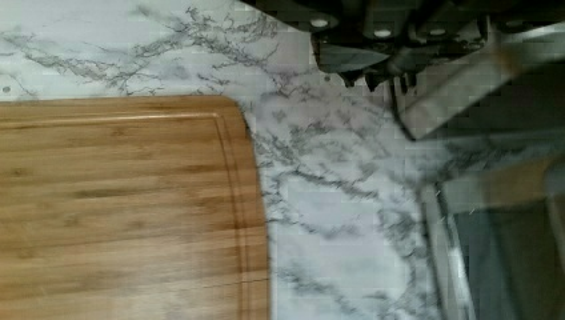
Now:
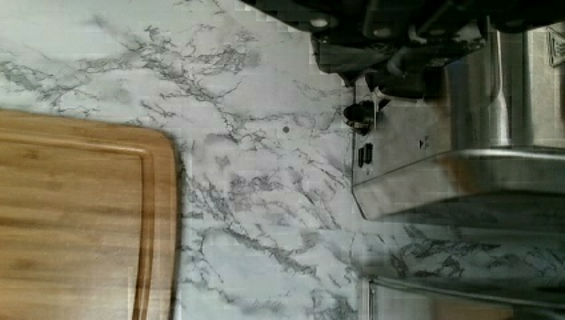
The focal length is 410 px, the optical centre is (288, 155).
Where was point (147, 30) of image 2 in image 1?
[187, 11]
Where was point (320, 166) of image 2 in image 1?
[363, 105]
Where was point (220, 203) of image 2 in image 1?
[285, 151]
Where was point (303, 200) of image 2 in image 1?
[354, 137]
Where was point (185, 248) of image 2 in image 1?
[265, 193]
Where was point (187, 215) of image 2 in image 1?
[259, 165]
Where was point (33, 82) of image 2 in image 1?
[98, 72]
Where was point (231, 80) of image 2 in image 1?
[270, 44]
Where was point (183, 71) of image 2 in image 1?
[227, 42]
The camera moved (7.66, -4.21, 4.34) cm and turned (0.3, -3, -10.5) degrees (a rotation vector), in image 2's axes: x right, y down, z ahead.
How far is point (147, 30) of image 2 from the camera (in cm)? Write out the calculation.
In image 1: (187, 11)
Lens distortion: small
Corrected for the turn = (187, 11) rotated by (-0.3, 3, 10.5) degrees = (237, 1)
Parallax in x = 237 − 147 = 90 px
Pixels from centre = 237 − 288 = -51 px
Depth = (focal length × move right − pixels from centre × move ahead) ÷ parallax = (410 × 7.66 − (-51) × 4.34) ÷ 90 = (3140.6 − (-221.34)) ÷ 90 = 3361.94 ÷ 90 = 37.4 cm
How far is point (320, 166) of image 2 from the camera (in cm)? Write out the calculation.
In image 1: (363, 105)
Lens distortion: small
Corrected for the turn = (363, 105) rotated by (-0.3, 3, 10.5) degrees = (393, 123)
Parallax in x = 393 − 320 = 73 px
Pixels from centre = 393 − 288 = 105 px
Depth = (focal length × move right − pixels from centre × move ahead) ÷ parallax = (410 × 7.66 − 105 × 4.34) ÷ 73 = (3140.6 − 455.7) ÷ 73 = 2684.9 ÷ 73 = 36.8 cm
